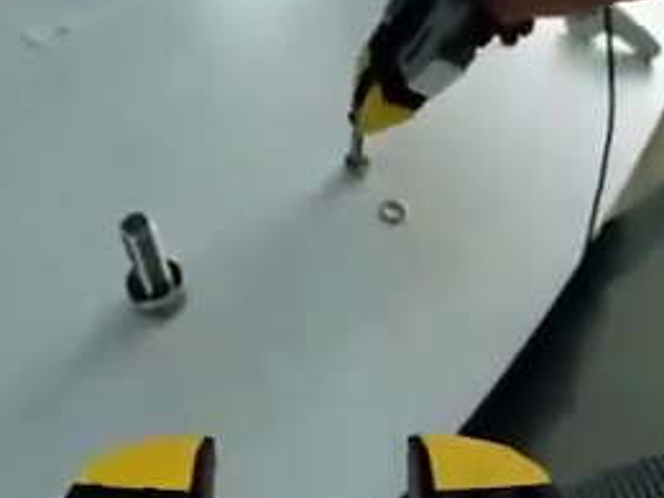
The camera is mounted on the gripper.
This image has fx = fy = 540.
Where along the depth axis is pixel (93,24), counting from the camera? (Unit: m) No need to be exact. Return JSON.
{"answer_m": 0.56}

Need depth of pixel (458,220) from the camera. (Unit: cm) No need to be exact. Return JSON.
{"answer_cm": 37}

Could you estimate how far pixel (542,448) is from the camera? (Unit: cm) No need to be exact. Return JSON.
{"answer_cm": 27}

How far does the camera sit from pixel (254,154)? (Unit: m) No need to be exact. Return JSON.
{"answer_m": 0.41}

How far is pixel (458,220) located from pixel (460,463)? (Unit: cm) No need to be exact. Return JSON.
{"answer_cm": 29}

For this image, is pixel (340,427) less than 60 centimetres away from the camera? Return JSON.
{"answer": true}

